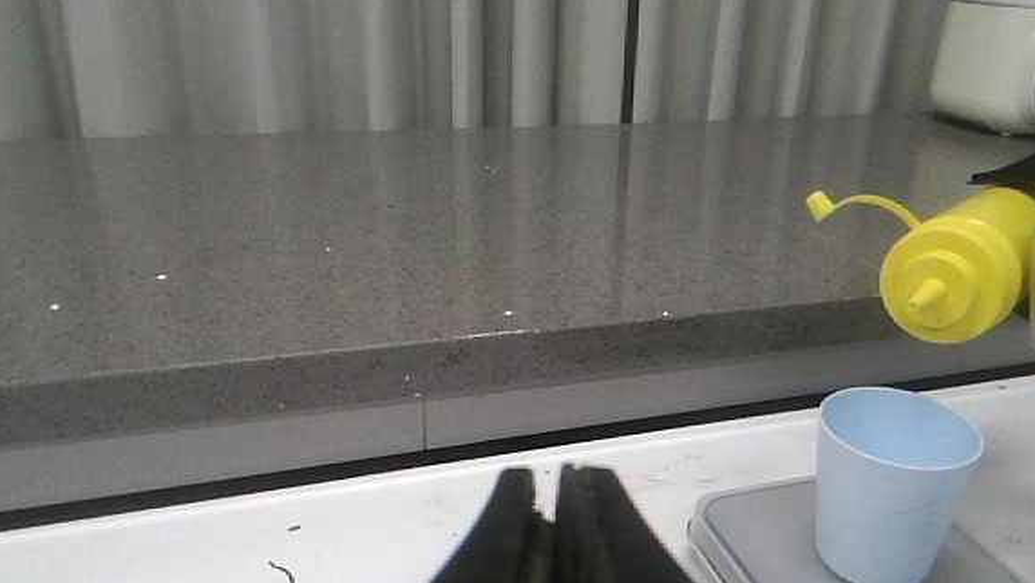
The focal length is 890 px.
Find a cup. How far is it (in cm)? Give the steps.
Location: (920, 437)
Endpoints: (840, 575), (916, 393)
Size in the image = sqrt((916 - 840)^2 + (575 - 393)^2) = 197 px
Actual size: about 10.2 cm
Depth = focal length * actual size / size in the image = 890 * 10.2 / 197 = 46.1 cm
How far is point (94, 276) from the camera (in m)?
0.655
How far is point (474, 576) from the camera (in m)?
0.089
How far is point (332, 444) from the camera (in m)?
0.588
